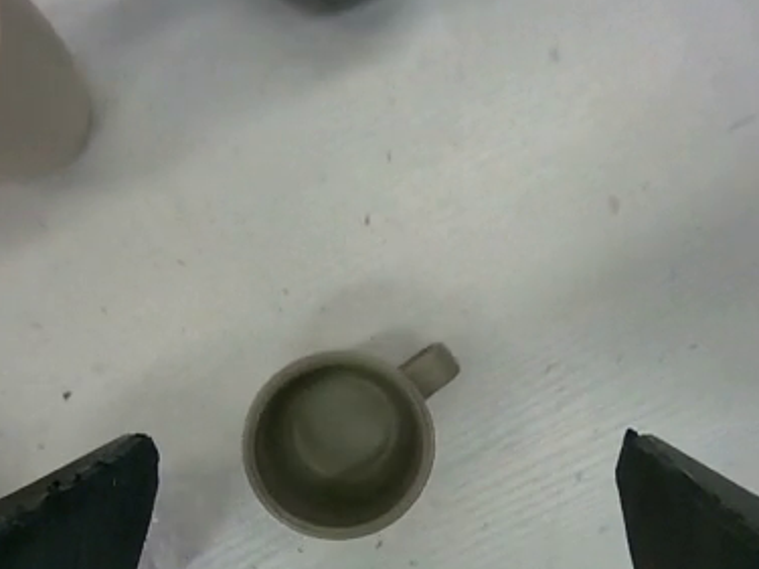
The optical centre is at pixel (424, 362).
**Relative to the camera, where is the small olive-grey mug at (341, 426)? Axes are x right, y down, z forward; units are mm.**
-34, 26, 324

